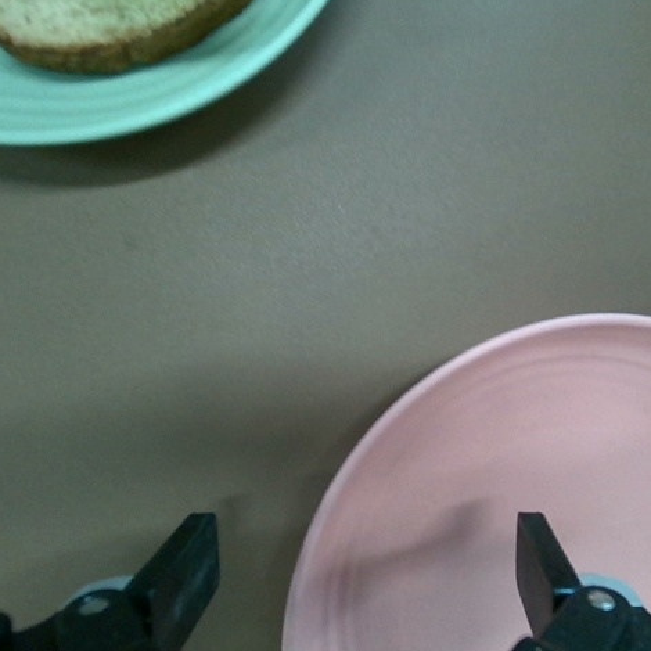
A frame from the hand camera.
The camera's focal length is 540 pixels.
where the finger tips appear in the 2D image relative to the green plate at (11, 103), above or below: below
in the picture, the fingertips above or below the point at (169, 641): above
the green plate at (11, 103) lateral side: left
